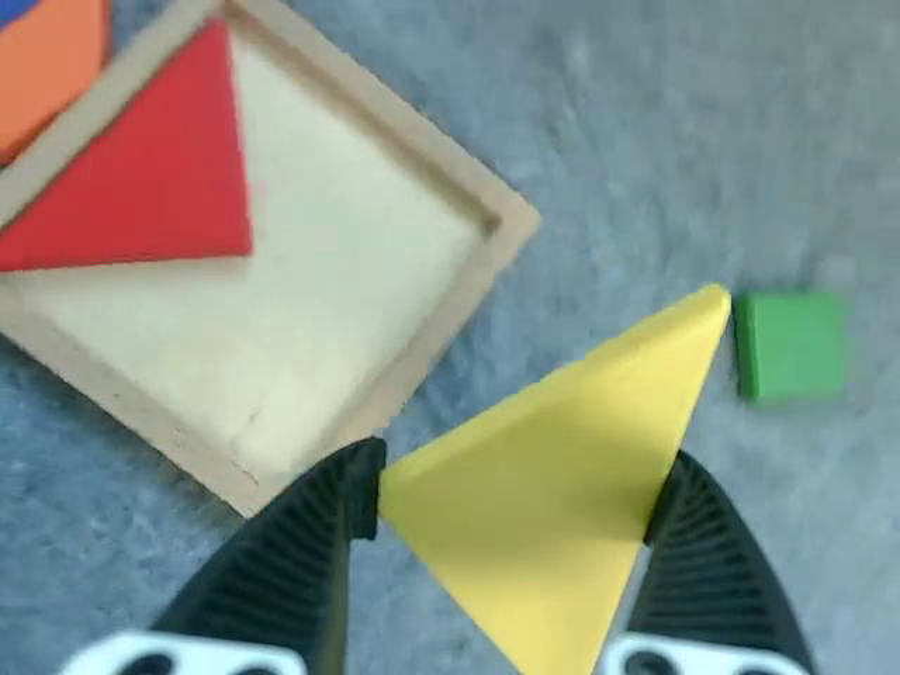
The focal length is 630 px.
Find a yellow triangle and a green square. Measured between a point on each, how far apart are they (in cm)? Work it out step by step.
Yellow triangle: pixel (523, 506), depth ≈ 10.8 cm
Green square: pixel (792, 350), depth ≈ 20.7 cm
Gap in the image plane ≈ 10.0 cm
Depth gap = 20.7 − 10.8 = 9.9 cm
Distance = √(gap in the image plane² + depth gap²) = √(10.0² + 9.9²) = 14.1 cm
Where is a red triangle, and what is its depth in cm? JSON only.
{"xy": [155, 190], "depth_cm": 17.1}
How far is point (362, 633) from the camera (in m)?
0.178
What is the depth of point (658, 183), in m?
0.210
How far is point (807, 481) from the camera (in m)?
0.211
